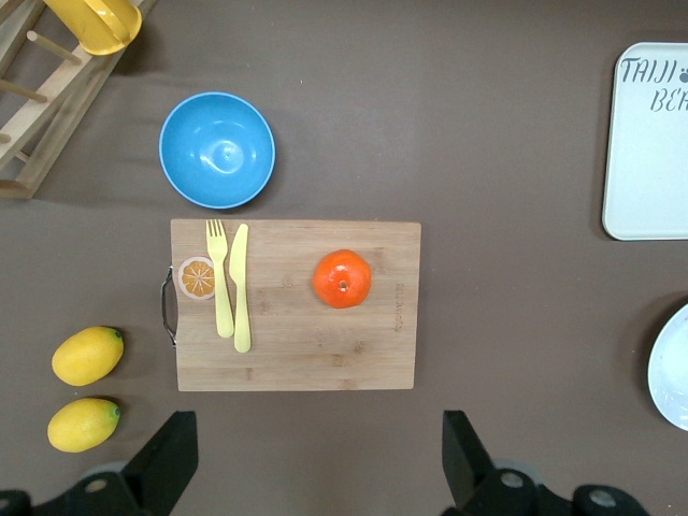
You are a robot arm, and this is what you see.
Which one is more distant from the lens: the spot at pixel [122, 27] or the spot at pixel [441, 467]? the spot at pixel [441, 467]
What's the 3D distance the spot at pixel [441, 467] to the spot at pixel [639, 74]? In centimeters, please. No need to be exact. around 63 cm
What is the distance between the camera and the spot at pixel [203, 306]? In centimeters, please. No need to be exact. around 55 cm
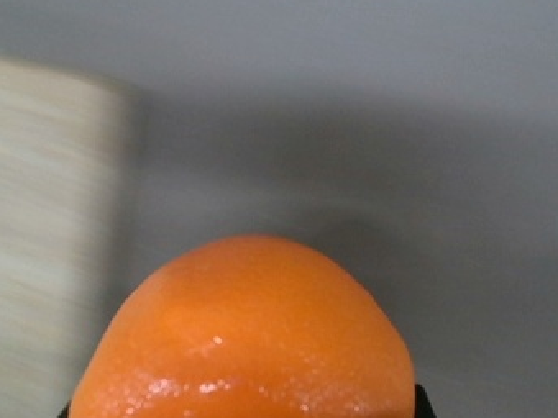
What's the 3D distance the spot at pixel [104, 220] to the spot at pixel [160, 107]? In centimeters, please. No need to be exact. around 5 cm
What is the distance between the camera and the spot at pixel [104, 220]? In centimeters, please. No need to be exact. around 25 cm
